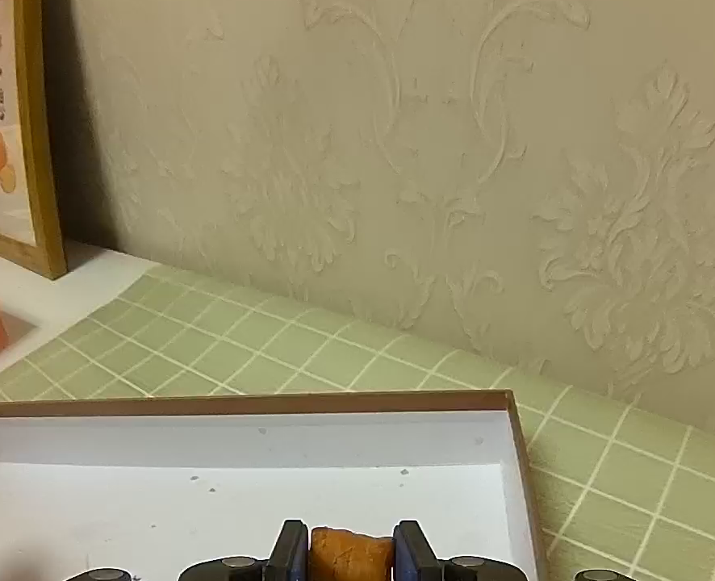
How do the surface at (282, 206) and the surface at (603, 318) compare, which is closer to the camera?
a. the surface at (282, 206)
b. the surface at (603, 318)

b.

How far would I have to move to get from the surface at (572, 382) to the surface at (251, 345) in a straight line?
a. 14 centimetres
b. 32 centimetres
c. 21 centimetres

c.

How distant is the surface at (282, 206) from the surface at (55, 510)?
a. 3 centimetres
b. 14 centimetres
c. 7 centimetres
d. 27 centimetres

d.

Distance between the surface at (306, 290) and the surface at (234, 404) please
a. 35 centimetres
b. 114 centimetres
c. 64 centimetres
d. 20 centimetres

d.

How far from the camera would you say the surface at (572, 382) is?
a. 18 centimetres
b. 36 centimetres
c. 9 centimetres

b.

